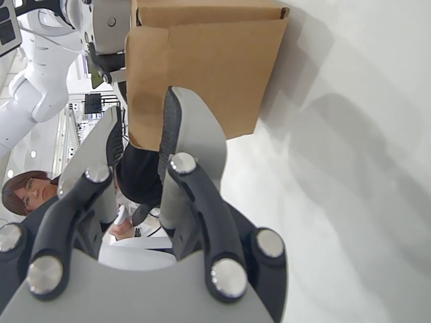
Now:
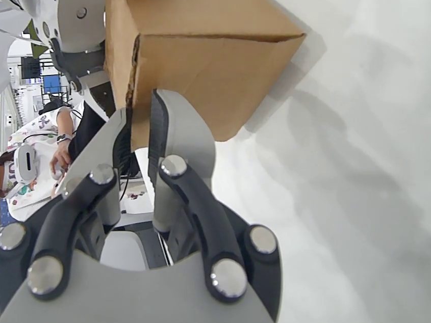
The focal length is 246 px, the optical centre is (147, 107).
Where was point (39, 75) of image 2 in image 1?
[100, 111]
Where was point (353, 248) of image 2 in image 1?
[344, 203]
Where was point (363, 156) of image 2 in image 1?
[337, 103]
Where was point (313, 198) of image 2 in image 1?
[307, 161]
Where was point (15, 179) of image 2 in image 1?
hidden
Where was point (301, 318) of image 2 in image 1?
[312, 306]
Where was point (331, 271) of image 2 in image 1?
[330, 237]
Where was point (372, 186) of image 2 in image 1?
[348, 130]
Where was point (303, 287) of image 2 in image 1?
[310, 265]
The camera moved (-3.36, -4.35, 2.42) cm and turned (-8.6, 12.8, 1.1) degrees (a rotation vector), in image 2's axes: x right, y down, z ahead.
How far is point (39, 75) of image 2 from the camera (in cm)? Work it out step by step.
Match in image 1: (100, 111)
Lens distortion: small
With the camera's turn undone = (100, 111) rotated by (8.6, -12.8, -1.1) degrees = (38, 74)
Parallax in x = 38 - 39 = -1 px, too small to triangulate
Estimated depth ≈ 552.3 cm
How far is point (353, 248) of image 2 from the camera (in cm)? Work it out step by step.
Match in image 1: (344, 203)
Lens distortion: too large to triangulate
Estimated depth ≈ 11.2 cm
